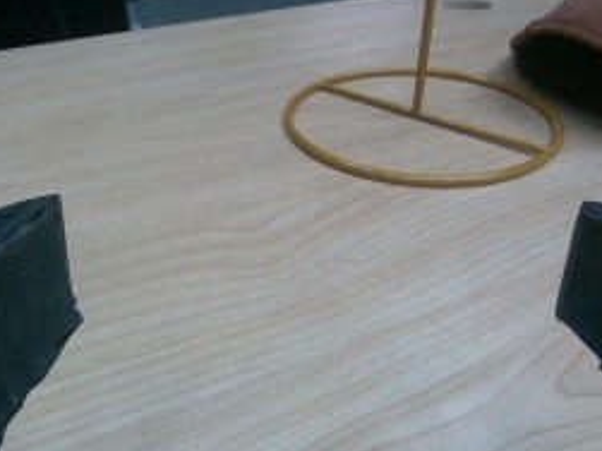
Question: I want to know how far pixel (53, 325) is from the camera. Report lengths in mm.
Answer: 82 mm

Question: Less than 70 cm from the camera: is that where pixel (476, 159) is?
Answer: yep

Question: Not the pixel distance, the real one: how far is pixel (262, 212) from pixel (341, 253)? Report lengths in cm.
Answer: 4.6 cm

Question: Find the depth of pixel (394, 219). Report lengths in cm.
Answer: 23.5 cm

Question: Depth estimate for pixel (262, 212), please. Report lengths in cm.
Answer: 24.0 cm

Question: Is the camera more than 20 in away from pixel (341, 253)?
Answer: nope

